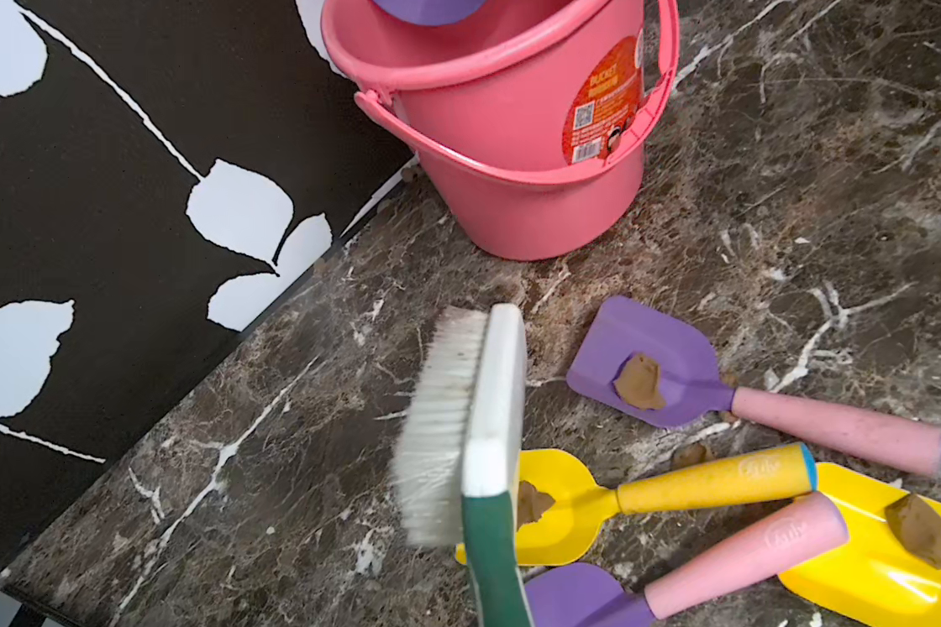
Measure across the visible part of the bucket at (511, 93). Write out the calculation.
Actual size ≈ 20.6 cm
Edge pixels: (334, 61), (669, 92)
Apparent size = √((669 − 334)² + (92 − 61)²) = 336 px
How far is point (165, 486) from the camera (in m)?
0.458
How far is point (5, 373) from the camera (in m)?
0.433
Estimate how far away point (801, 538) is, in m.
0.270
